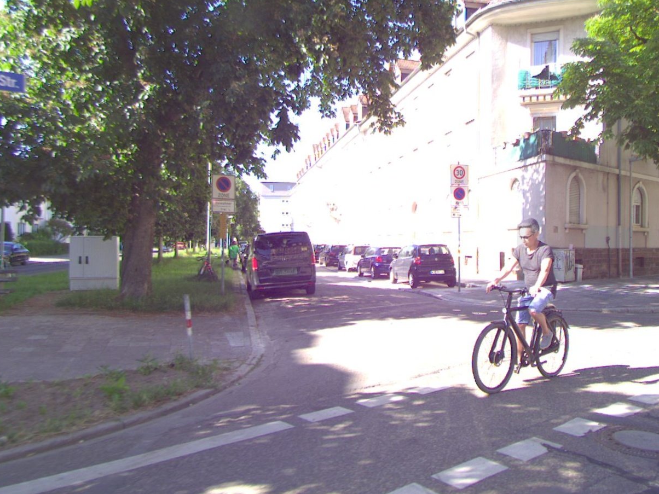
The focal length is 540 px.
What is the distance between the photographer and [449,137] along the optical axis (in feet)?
85.6

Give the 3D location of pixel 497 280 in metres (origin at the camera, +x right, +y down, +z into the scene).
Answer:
(1.90, 0.36, 6.00)

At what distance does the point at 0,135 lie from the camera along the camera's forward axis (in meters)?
9.72

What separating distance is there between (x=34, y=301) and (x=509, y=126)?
17555 mm

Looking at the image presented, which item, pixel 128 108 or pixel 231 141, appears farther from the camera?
pixel 231 141

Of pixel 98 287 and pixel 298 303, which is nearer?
pixel 98 287

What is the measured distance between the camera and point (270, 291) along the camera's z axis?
17.1 meters

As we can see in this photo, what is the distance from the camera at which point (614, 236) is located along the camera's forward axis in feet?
66.7

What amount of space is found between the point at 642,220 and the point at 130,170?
20.7 metres

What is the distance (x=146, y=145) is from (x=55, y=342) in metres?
4.93

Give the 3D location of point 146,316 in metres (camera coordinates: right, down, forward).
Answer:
(-3.50, 1.29, 10.77)

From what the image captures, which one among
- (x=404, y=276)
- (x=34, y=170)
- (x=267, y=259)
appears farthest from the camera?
(x=404, y=276)

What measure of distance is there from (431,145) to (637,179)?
10357 mm

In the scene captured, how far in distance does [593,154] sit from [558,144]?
94.7 inches

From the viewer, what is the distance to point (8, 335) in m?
8.57

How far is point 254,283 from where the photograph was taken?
15.5 m

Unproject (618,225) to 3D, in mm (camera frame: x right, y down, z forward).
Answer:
(11317, -803, 20527)

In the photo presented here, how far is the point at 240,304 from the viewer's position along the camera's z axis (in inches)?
511

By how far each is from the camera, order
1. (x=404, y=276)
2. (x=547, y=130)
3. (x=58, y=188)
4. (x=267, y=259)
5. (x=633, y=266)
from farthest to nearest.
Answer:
(x=633, y=266)
(x=404, y=276)
(x=547, y=130)
(x=267, y=259)
(x=58, y=188)

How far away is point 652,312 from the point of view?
11.8 meters

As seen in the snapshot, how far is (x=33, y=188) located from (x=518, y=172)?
15.2 m

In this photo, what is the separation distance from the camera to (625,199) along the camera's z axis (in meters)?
20.8

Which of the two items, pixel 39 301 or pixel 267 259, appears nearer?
pixel 39 301
